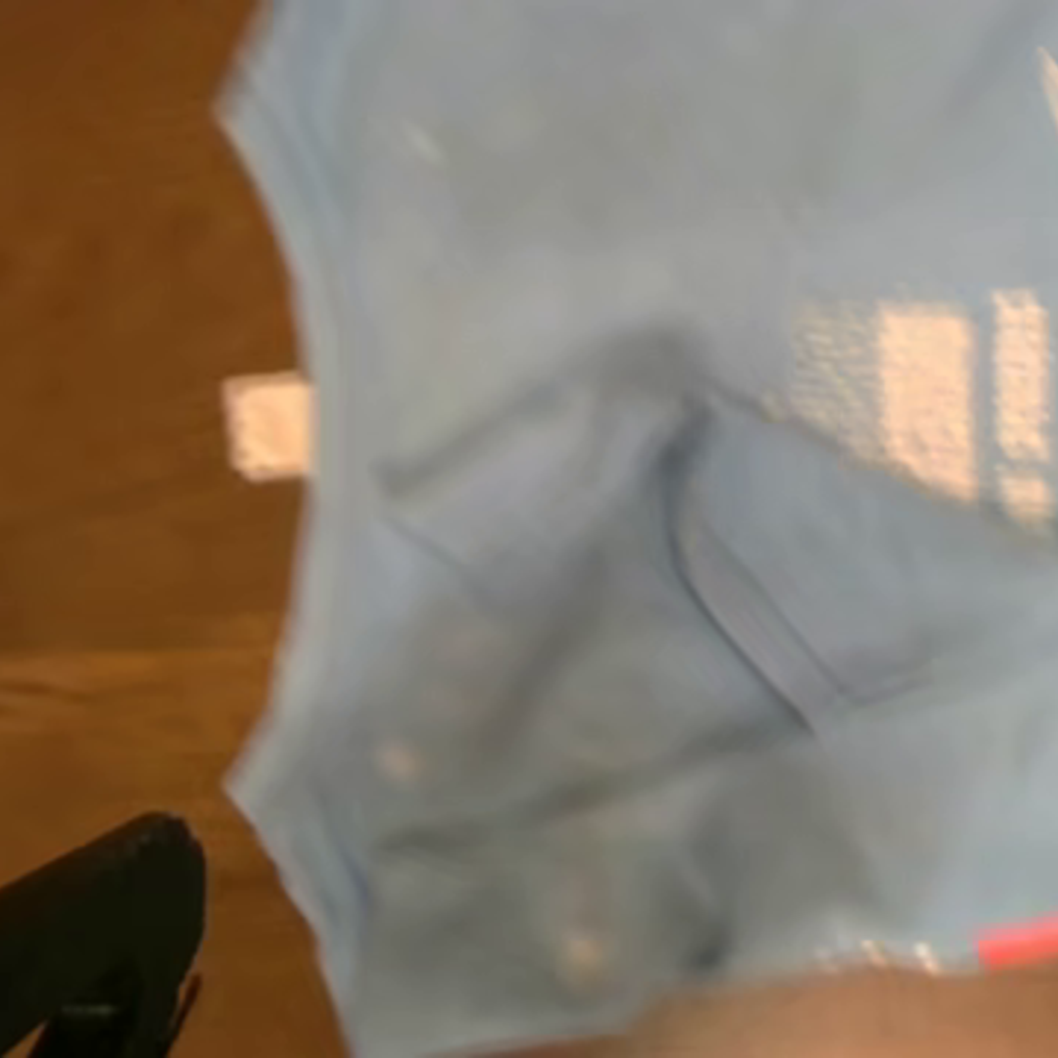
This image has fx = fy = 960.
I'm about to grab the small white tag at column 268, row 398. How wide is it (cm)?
2.5 cm
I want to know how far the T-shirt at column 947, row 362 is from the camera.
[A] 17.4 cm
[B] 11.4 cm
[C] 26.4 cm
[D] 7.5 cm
C
